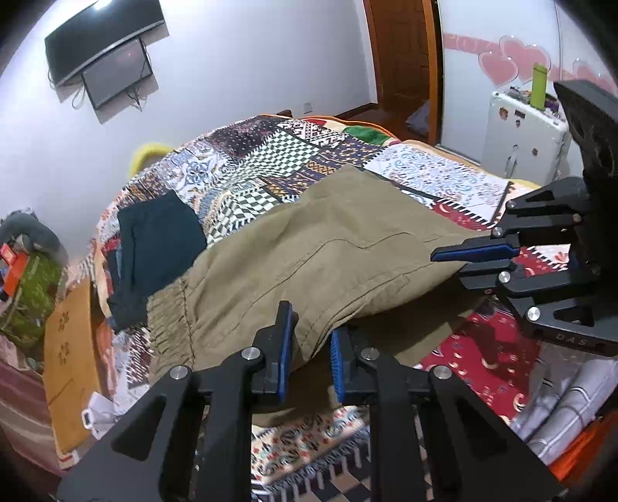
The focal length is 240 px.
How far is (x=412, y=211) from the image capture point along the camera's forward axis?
32.2 centimetres

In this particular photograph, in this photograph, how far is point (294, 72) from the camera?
1.47 m

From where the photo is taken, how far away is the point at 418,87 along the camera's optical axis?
158.7 centimetres

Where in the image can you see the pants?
(317,247)

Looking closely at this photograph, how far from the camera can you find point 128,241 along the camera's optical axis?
42.2cm

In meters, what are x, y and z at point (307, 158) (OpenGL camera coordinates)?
(-0.008, 0.225, -0.566)

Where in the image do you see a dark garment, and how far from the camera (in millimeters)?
(155, 247), 421 millimeters

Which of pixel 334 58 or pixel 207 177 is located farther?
pixel 334 58

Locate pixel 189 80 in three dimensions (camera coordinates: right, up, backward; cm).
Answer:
(-75.9, 105.0, -106.4)

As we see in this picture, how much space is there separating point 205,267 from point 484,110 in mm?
1473

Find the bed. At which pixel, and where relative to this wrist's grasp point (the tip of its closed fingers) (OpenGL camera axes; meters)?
(270,155), offset (-0.113, 0.300, -0.501)

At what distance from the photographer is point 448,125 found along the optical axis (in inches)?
44.72

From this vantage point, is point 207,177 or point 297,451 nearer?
point 297,451

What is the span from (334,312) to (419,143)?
1.531 feet

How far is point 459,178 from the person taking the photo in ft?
1.10

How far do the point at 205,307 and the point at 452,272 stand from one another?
18.1 cm

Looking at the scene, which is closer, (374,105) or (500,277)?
(500,277)

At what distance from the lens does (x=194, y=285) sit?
192 mm

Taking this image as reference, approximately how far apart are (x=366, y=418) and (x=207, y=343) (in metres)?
0.13

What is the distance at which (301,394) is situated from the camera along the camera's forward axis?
0.14 metres
